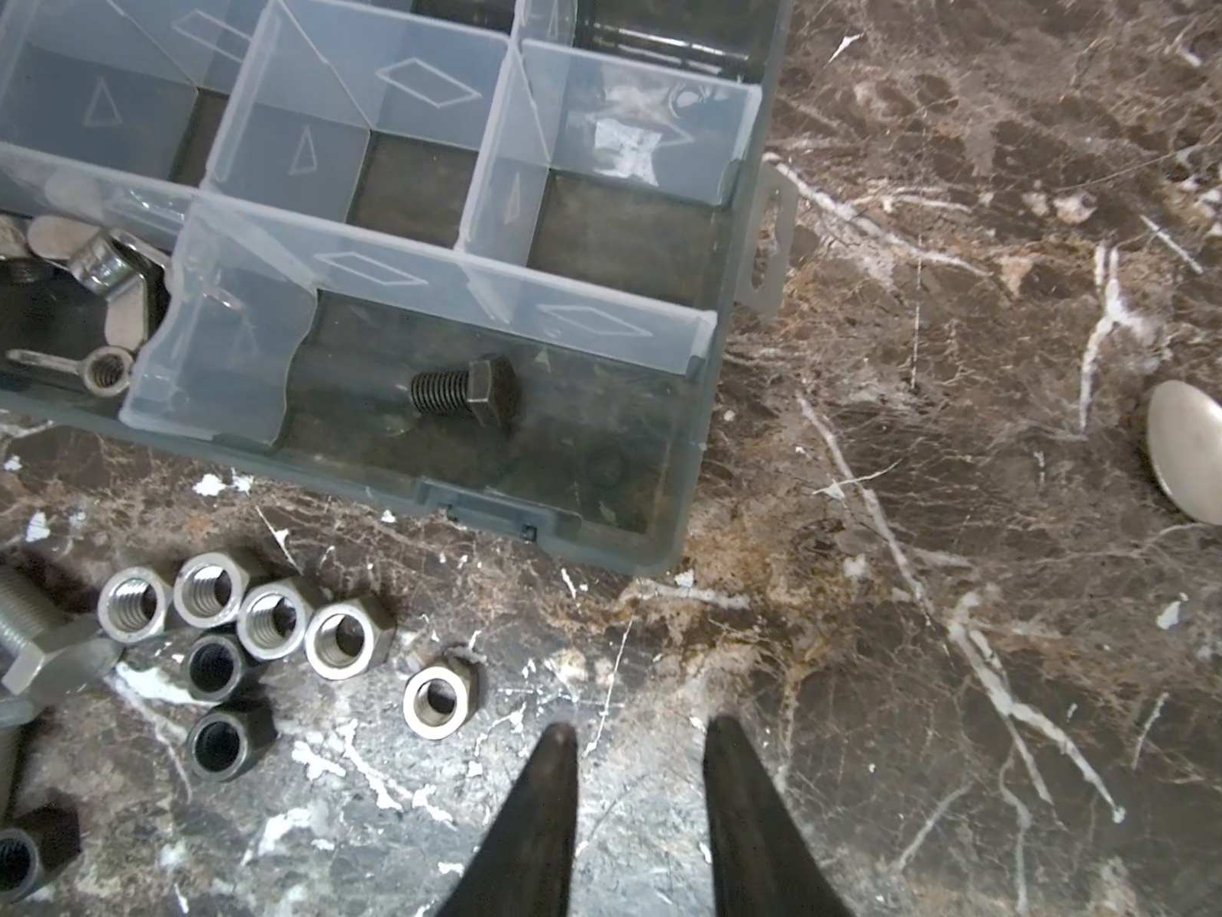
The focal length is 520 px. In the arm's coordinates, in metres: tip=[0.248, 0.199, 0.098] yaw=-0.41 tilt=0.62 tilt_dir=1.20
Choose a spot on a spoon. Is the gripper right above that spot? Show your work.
Spoon: pixel (1210, 468)
Spot straight below the gripper: (645, 647)
Offset right in the image ≈ 0.201 m
Offset up in the image ≈ 0.057 m
Image right, in the arm's axes = (cos(yaw), sin(yaw)) = (cos(-0.41), sin(-0.41)) = (0.917, -0.399)
Image up, in the arm's axes = (-sin(yaw), cos(yaw)) = (0.399, 0.917)
Move = offset right × image right + offset up × image up = 0.201 × (0.917, -0.399) + 0.057 × (0.399, 0.917) = (0.207, -0.028) m
New position = tip + move = (0.248, 0.199) + (0.207, -0.028) = (0.455, 0.171) m
Distance to move = √(0.207² + (-0.028)²) = 0.209 m
Lined up (within 0.02 m)? 0.209 ≥ 0.02, so no
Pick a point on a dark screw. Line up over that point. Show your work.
Dark screw: pixel (466, 392)
Spot straight below the gripper: (645, 647)
Offset right in the image ≈ -0.059 m
Offset up in the image ≈ 0.081 m
Image right, in the arm's axes = (cos(yaw), sin(yaw)) = (cos(-0.41), sin(-0.41)) = (0.917, -0.399)
Image up, in the arm's axes = (-sin(yaw), cos(yaw)) = (0.399, 0.917)
Move = offset right × image right + offset up × image up = -0.059 × (0.917, -0.399) + 0.081 × (0.399, 0.917) = (-0.022, 0.098) m
New position = tip + move = (0.248, 0.199) + (-0.022, 0.098) = (0.226, 0.297) m
Distance to move = √((-0.022)² + 0.098²) = 0.100 m
Lined up before the move (within 0.02 m)? 0.100 ≥ 0.02, so no
